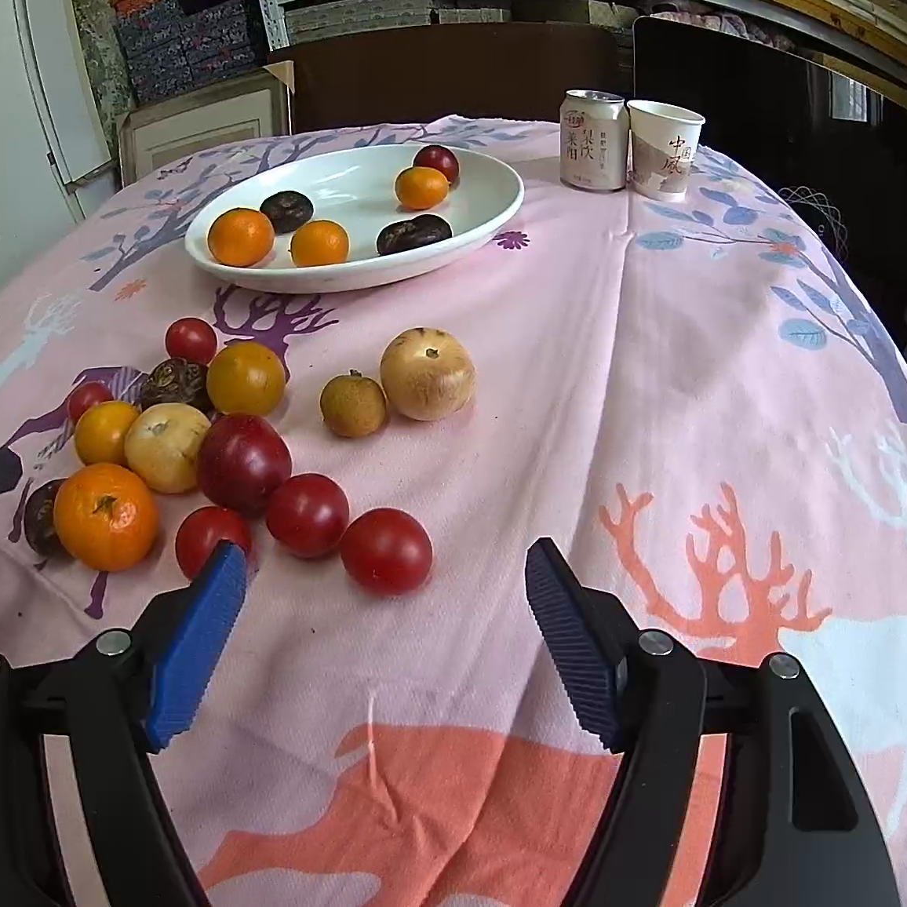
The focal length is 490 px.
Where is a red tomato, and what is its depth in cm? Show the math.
Pixel: (387, 551)
Edge pixels: (354, 519), (420, 586)
Size in the image = √((420 - 354)² + (586 - 519)²) = 94 px
True size ≈ 3.0 cm
Depth = focal length × true size / size in the image = 490 × 3.0 / 94 = 15.6 cm
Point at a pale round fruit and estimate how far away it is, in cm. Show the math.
Pixel: (428, 374)
Edge pixels: (409, 330), (444, 418)
Size in the image = √((444 - 409)² + (418 - 330)²) = 95 px
True size ≈ 4.1 cm
Depth = focal length × true size / size in the image = 490 × 4.1 / 95 = 21.1 cm
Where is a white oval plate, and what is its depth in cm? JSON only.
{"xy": [464, 249], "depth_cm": 26.6}
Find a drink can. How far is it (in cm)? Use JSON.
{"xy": [595, 140], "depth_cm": 33.5}
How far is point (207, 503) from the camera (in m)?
0.20
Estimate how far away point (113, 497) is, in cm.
16.3
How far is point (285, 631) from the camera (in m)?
0.15
